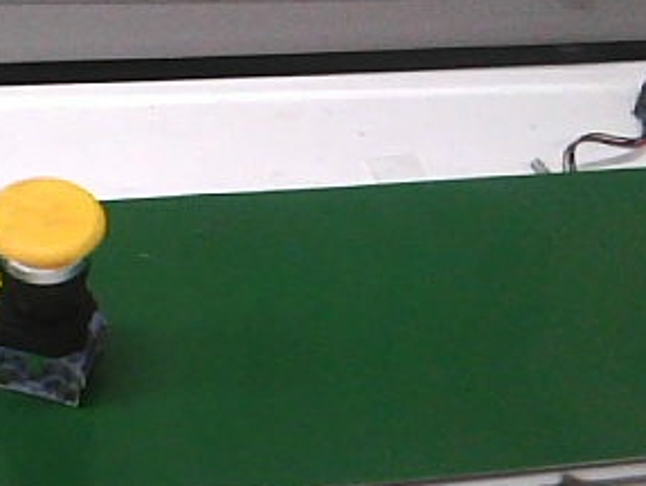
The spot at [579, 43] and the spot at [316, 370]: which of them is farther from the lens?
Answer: That would be the spot at [579, 43].
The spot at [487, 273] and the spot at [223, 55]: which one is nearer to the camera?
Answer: Going with the spot at [487, 273].
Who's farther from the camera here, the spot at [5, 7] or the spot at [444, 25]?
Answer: The spot at [444, 25] is farther.
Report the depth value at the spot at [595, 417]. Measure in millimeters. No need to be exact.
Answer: About 405 millimetres from the camera.
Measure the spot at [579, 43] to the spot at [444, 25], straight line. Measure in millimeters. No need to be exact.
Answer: 92 millimetres or so.
